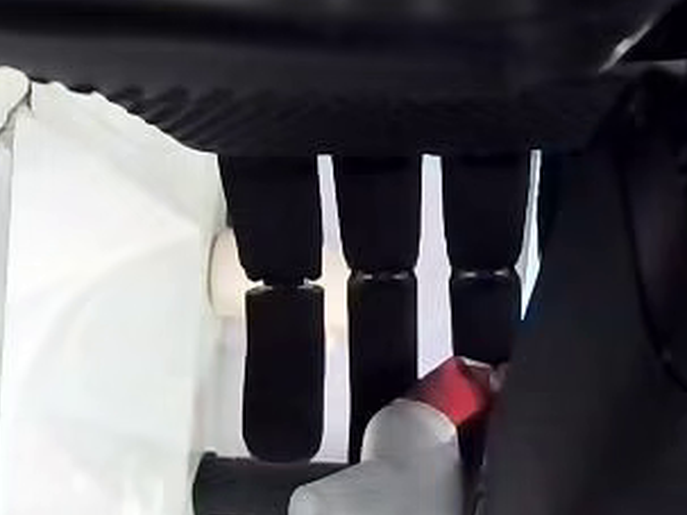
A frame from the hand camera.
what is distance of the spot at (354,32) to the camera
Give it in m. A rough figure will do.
Looks like 0.05 meters.
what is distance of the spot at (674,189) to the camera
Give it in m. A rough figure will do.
Looks like 0.04 meters.
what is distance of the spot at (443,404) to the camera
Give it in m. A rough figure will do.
Looks like 0.12 meters.
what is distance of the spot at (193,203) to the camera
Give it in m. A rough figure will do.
Looks like 0.51 meters.
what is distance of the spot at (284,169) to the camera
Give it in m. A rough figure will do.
Looks like 0.12 meters.
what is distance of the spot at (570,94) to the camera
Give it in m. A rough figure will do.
Looks like 0.06 meters.
